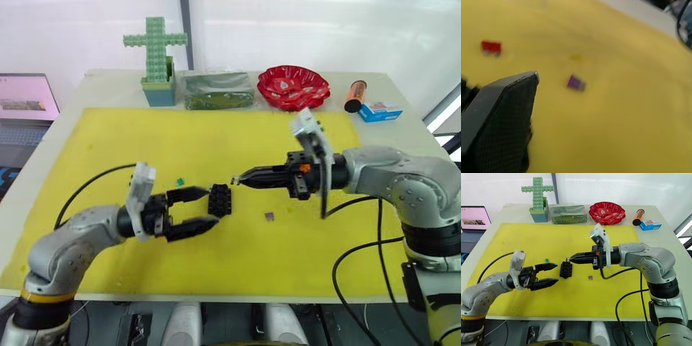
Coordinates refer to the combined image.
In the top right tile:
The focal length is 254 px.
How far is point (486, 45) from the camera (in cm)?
24.6
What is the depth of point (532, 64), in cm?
26.0
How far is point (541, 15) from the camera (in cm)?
36.1
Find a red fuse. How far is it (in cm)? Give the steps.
Pixel: (490, 46)
Edge pixels: (481, 46), (501, 49)
Size in the image = sqrt((501 - 481)**2 + (49 - 46)**2) = 20 px
Real size ~ 1.9 cm
Distance from the camera = focal length * real size / size in the image = 254 * 1.9 / 20 = 24.1 cm
